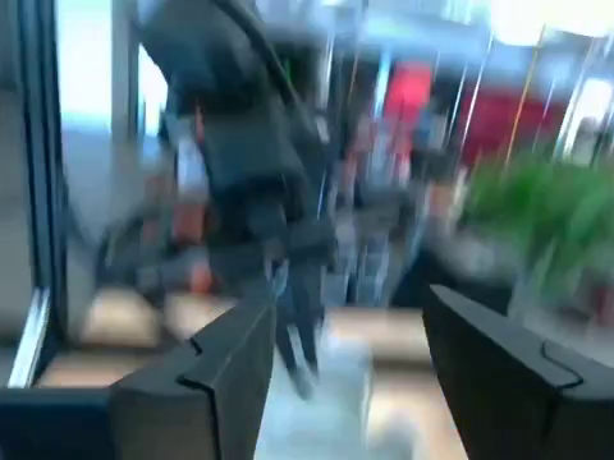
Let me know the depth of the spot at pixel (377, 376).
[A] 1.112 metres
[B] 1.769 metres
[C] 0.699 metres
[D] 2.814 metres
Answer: C
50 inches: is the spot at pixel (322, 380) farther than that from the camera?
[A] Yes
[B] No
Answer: B
